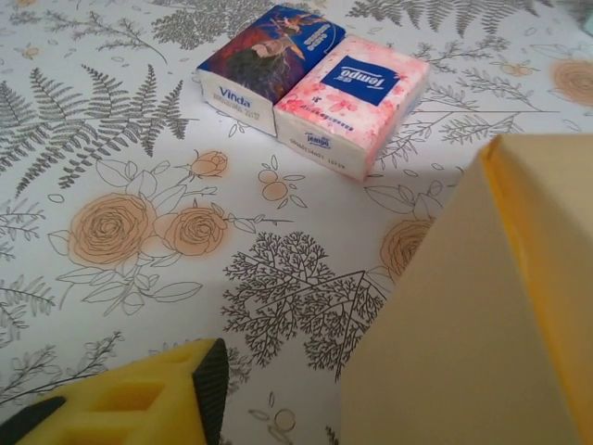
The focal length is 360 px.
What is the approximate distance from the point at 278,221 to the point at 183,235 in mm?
45

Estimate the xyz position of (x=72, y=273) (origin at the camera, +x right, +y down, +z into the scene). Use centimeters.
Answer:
(-10.1, 2.2, 15.9)

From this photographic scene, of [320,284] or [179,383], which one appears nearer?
[179,383]

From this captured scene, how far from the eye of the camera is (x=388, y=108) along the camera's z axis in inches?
6.79

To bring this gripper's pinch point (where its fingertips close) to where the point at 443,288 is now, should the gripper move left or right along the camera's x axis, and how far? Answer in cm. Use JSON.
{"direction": "right", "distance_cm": 2.6}

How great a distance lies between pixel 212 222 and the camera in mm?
173

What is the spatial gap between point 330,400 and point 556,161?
0.374ft

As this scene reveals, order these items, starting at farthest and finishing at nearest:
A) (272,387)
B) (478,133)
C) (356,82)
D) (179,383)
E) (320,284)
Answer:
(478,133)
(356,82)
(320,284)
(272,387)
(179,383)

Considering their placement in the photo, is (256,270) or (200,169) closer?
(256,270)

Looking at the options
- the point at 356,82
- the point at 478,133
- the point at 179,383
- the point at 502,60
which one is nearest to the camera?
the point at 179,383

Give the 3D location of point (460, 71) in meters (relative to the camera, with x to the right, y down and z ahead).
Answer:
(0.103, -0.097, 0.230)

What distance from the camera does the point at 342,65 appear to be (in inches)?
7.42

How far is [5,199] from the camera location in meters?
0.179

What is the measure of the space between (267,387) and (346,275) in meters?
0.056

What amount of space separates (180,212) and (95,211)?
0.137 ft

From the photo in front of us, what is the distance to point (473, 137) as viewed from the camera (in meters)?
0.202

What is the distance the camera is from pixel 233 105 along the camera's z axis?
196 mm

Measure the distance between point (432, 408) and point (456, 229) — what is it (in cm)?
3.2

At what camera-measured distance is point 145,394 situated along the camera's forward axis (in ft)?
0.233

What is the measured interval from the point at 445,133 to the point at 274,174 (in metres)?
0.099

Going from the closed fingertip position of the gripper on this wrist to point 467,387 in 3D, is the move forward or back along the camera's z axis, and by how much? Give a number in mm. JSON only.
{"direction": "back", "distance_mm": 36}

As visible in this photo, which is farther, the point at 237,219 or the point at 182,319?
the point at 237,219

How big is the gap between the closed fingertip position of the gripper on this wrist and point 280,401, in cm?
5.3

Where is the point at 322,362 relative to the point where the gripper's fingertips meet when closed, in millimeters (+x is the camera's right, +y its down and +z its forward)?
(7, 20, 48)

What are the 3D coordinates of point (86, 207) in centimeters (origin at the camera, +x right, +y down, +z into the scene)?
(-10.5, -0.8, 17.7)

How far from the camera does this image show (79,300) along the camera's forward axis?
15.3 cm

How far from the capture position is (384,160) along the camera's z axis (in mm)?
193
